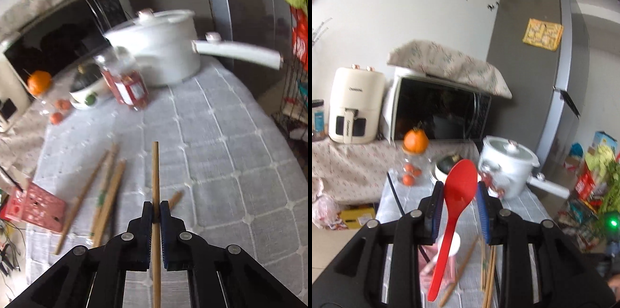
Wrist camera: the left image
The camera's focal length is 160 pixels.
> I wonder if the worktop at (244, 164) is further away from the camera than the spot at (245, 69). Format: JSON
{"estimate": false}
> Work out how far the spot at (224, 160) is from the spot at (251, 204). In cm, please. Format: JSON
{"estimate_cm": 8.1}
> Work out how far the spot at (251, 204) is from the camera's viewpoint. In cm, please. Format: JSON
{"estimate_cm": 17.8}
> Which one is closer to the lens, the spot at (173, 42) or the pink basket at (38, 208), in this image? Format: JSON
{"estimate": "pink basket at (38, 208)"}
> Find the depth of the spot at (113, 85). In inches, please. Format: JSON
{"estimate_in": 13.3}
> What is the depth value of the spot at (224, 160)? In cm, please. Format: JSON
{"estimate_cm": 22.8}
